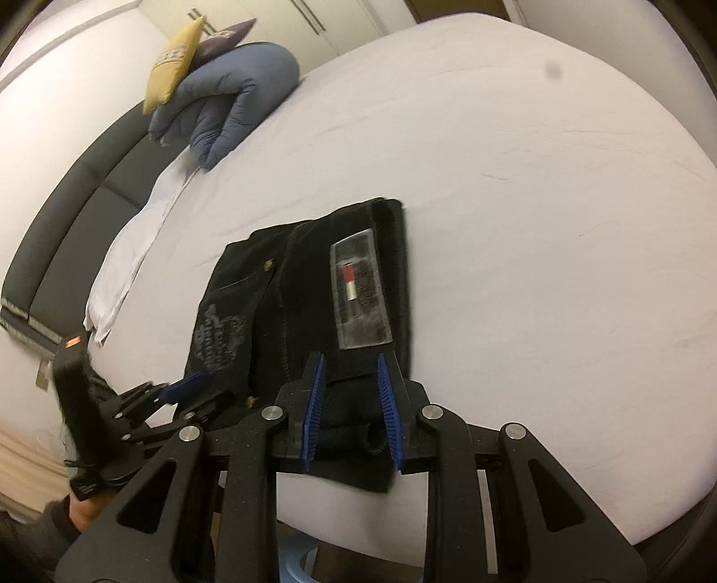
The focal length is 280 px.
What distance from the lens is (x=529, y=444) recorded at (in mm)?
62

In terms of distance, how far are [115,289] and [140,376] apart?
63.2 cm

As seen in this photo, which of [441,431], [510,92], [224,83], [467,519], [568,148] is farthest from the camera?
[224,83]

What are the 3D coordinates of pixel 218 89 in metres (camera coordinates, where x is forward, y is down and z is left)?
(0.834, -0.858, 0.570)

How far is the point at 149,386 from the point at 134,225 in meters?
1.298

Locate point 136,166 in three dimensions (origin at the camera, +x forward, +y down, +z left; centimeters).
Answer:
(125.6, -82.9, 141.7)

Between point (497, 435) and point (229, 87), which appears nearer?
point (497, 435)

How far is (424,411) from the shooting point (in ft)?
0.264

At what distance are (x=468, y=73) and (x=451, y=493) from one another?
2.272 ft

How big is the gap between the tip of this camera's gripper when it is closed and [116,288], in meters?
1.187

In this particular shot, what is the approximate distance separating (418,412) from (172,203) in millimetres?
1485

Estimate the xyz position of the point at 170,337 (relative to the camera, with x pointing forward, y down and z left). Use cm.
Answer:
(45.8, 8.5, 36.2)

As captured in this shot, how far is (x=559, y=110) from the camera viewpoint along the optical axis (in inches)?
10.65

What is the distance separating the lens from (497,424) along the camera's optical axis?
6.64 inches

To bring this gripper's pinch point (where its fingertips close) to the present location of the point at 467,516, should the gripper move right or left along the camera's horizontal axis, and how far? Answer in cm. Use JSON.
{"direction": "right", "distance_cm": 2.4}

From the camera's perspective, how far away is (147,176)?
132.4 cm

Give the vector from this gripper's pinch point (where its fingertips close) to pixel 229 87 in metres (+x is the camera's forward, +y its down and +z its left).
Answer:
(0.702, -0.893, 0.520)

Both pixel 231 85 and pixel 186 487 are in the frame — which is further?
pixel 231 85

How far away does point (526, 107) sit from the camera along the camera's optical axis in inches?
12.03

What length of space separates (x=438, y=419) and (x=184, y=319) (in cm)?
51.4

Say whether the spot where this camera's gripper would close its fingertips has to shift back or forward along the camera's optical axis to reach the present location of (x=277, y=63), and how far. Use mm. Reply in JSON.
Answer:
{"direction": "forward", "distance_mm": 877}

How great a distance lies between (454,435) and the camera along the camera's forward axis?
69 mm

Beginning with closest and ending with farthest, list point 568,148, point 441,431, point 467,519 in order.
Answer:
point 467,519 → point 441,431 → point 568,148

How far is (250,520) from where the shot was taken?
4.1 cm

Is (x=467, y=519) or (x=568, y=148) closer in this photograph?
(x=467, y=519)

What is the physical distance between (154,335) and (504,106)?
0.820 metres

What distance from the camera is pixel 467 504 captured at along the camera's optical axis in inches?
1.80
